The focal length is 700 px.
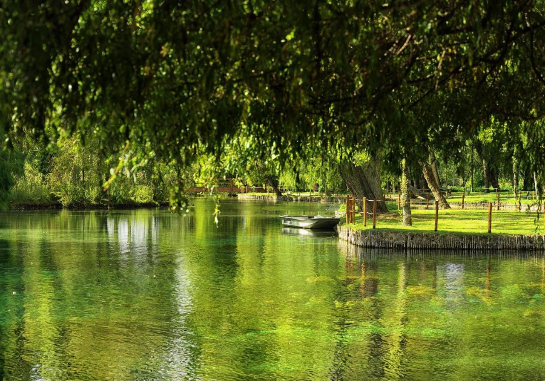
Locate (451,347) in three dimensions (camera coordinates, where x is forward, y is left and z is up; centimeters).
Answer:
(1155, -295, -258)

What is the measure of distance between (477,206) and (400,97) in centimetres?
4346

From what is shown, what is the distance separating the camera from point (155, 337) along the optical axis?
12117mm

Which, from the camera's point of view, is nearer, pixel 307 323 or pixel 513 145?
pixel 513 145

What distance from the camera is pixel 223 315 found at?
1405cm

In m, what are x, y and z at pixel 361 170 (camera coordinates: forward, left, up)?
(38.03, -4.80, 1.07)

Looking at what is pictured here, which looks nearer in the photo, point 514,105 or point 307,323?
point 514,105

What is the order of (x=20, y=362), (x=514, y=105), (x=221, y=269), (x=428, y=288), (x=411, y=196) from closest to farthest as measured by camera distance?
(x=514, y=105) → (x=20, y=362) → (x=428, y=288) → (x=221, y=269) → (x=411, y=196)

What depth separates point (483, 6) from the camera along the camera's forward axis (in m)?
7.40

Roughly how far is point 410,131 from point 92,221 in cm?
3544

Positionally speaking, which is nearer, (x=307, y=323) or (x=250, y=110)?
(x=250, y=110)

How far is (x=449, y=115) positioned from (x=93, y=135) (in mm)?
4232

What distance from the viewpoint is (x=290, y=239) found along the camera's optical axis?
3162 centimetres

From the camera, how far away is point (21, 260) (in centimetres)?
2292

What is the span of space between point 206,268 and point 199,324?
7.84 meters

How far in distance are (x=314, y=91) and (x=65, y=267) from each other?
616 inches

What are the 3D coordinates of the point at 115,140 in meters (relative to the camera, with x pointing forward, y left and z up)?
(6.86, 1.54, 0.48)

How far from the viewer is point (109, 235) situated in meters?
32.2

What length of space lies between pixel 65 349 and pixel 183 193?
5.16m

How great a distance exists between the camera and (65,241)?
29.1 metres

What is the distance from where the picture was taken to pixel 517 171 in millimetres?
8852

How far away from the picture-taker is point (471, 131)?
8.44 metres

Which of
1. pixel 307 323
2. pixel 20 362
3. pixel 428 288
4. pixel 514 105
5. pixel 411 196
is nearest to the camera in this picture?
pixel 514 105
